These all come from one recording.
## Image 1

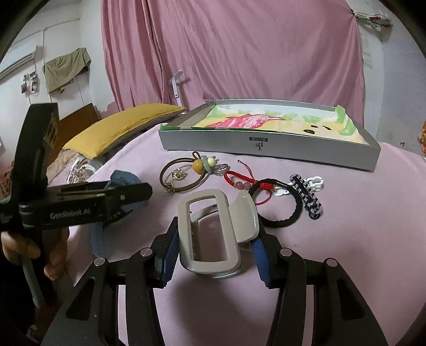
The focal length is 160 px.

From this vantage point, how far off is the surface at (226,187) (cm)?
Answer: 17.8 centimeters
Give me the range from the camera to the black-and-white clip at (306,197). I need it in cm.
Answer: 13.7 centimeters
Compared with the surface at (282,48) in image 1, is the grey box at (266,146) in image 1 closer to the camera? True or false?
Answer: true
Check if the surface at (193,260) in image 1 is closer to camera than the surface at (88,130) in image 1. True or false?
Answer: true
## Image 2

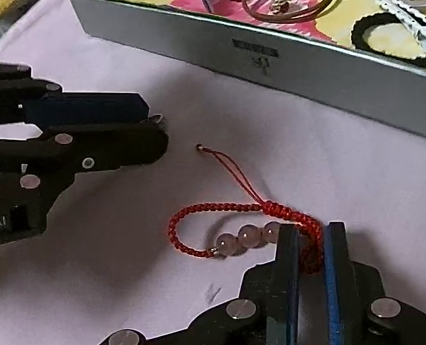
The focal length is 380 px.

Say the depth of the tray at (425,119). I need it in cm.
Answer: 12.4 centimeters
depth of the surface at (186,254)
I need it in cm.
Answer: 13.8 centimeters
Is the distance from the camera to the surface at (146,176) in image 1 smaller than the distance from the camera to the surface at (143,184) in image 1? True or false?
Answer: false
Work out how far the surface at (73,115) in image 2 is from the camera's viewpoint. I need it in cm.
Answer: 15.9 centimeters
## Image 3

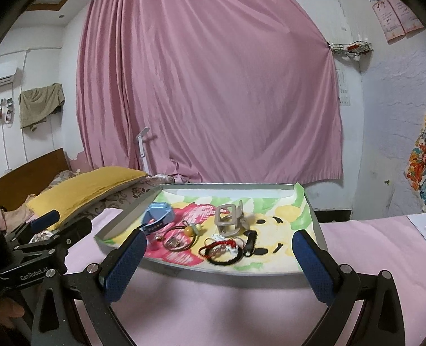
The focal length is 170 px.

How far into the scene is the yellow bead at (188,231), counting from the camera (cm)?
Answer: 27.0 centimeters
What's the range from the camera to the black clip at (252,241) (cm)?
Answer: 24.2 centimeters
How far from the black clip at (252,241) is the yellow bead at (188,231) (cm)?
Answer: 10.3 centimeters
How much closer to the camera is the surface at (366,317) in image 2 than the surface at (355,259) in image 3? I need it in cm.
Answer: 8.7 centimeters
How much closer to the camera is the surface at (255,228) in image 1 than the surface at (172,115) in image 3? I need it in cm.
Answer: 113.8 centimeters
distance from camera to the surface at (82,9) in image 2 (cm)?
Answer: 22.8 centimeters
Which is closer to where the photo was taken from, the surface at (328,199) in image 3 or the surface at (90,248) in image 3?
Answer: the surface at (90,248) in image 3
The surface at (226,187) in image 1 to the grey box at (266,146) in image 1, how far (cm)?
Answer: 7.5 centimeters
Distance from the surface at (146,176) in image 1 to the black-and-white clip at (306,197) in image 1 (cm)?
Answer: 20.6 centimeters
